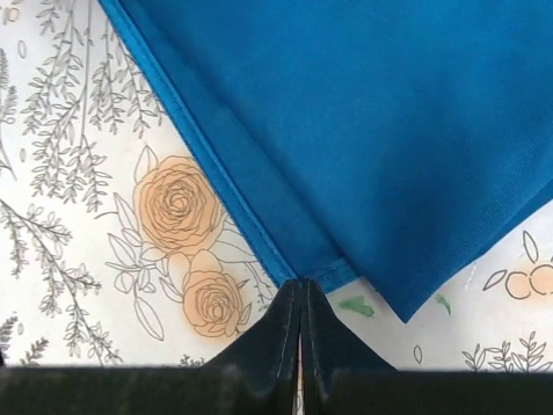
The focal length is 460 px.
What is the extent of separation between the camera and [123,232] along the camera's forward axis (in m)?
0.19

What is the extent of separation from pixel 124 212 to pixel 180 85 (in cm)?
5.7

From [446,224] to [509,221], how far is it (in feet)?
0.07

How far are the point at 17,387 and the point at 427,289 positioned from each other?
0.13 meters

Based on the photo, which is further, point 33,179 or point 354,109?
point 33,179

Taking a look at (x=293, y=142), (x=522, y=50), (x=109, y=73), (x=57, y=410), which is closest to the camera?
(x=57, y=410)

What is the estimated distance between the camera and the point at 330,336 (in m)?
0.09

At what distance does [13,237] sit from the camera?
0.21 metres

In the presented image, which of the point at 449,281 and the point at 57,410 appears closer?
the point at 57,410

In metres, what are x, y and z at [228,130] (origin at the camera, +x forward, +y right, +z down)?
(0.174, -0.018, -0.029)

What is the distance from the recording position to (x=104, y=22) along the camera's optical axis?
199mm

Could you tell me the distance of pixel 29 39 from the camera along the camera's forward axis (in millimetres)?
213

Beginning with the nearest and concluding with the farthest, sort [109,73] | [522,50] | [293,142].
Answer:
[522,50] → [293,142] → [109,73]

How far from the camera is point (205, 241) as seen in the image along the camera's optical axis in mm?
181

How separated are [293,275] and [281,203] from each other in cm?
2.6

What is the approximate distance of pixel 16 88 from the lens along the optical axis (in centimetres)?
21.5

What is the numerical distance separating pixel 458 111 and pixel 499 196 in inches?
1.16

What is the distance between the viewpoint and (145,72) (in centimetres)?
18.7

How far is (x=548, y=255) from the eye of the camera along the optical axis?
138 mm

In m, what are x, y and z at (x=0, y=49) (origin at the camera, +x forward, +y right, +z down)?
(0.219, -0.126, -0.072)

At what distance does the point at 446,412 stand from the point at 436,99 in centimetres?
12.9

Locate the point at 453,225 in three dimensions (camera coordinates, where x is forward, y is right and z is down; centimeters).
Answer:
(13.7, 5.5, 0.6)

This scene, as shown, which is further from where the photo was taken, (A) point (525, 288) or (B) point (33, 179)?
(B) point (33, 179)
